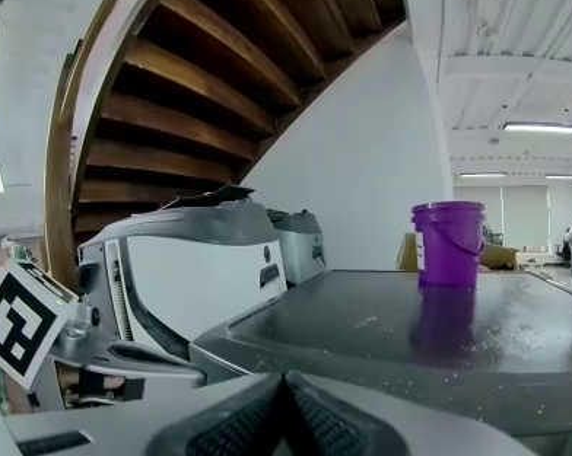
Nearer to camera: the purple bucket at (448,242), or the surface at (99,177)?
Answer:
the purple bucket at (448,242)
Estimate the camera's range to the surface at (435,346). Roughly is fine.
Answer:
0.18 metres
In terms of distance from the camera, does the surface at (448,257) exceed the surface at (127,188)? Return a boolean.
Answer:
false
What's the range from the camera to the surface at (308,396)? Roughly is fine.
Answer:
0.07 metres
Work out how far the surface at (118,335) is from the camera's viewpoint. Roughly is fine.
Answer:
0.49 metres
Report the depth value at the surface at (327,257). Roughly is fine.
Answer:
1.60 metres
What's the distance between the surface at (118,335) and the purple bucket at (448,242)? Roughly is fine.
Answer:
0.86 metres
